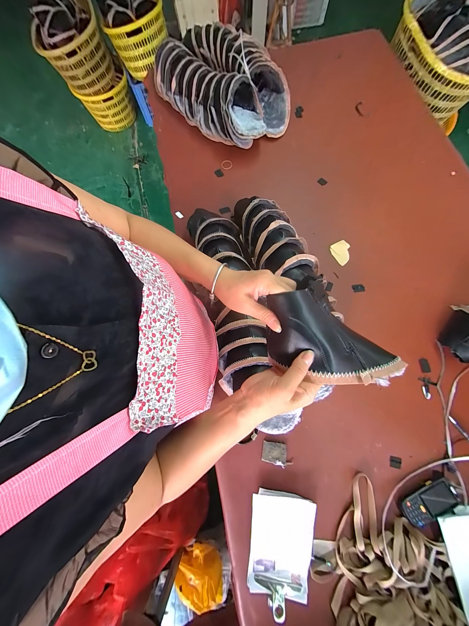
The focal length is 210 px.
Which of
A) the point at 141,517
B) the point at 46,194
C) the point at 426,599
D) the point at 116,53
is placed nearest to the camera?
the point at 46,194

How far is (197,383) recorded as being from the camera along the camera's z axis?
16.76 inches

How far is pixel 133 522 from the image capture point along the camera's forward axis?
254 mm

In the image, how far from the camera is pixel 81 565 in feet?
0.493

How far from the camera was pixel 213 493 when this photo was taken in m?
1.220

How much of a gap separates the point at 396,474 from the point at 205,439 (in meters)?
0.646

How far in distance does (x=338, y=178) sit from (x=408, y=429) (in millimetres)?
947

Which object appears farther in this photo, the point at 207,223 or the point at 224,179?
the point at 224,179

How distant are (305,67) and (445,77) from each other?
64.8cm

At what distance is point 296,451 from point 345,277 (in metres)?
0.600

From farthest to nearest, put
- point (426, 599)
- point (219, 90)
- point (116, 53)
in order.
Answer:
point (116, 53), point (219, 90), point (426, 599)

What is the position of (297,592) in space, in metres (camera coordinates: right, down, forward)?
(0.160, 0.710, 0.527)

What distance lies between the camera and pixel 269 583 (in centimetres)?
53.3

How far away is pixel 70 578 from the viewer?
143 millimetres

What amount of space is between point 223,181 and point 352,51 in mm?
1014

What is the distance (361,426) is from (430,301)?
0.484 meters

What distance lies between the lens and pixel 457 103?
1062mm

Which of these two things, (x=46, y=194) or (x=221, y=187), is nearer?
(x=46, y=194)

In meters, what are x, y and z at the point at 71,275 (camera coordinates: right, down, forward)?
(-0.148, -0.034, 0.188)

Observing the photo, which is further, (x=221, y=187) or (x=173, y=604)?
(x=173, y=604)

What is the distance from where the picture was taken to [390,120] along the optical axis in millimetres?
941

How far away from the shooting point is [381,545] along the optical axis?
541 mm

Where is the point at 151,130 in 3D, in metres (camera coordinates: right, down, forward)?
(-0.853, -1.876, 2.130)
